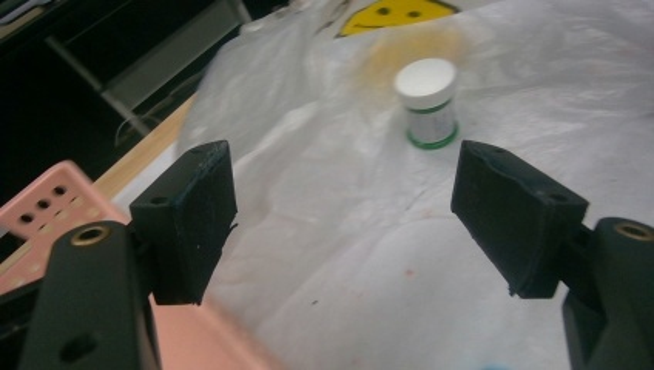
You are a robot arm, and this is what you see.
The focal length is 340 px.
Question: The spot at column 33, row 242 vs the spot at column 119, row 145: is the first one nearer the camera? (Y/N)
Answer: Y

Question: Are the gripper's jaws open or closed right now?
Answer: The gripper is open, with a wide gap between its two black jaws.

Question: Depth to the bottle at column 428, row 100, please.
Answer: 8.7 inches

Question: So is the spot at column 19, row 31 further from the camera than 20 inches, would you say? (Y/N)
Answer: Y

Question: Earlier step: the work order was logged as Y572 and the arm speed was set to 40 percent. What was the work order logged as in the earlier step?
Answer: Y572

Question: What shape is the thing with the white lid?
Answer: It is a short, upright cylinder.

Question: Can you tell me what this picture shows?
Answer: A gripper's two black jaws are held over a surface covered in whitish plastic sheeting, with a small white-lidded container, part of a yellow smiley face and a pink plastic item with holes in view.

